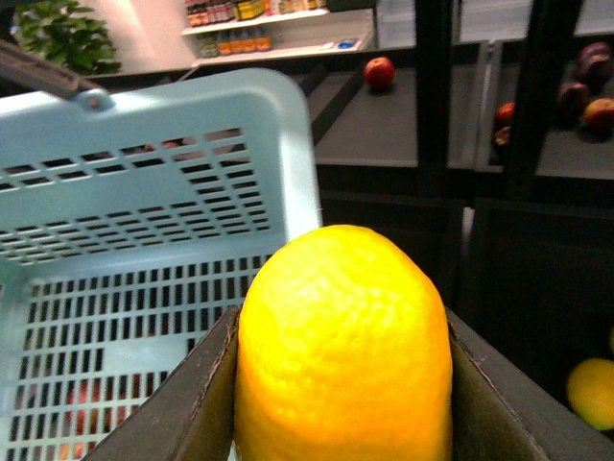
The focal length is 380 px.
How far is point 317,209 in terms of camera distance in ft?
0.64

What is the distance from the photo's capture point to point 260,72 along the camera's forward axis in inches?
9.10

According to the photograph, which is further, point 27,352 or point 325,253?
point 27,352

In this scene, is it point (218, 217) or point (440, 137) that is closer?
point (218, 217)

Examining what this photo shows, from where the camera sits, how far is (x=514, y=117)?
0.63 metres

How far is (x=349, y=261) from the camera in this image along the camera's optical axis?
7.9cm

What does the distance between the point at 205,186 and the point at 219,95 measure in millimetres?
91

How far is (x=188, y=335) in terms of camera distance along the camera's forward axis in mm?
371

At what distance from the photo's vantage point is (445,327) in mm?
83

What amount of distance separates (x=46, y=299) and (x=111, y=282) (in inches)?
2.98

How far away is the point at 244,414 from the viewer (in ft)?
0.26

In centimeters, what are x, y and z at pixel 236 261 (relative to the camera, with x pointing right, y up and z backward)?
(-7.1, -2.7, -38.3)

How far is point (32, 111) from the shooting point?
0.23m

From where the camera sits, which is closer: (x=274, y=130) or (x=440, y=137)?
(x=274, y=130)

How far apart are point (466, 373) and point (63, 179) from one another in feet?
1.03

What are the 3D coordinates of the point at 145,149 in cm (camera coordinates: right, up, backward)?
(-11.5, 6.1, -27.0)
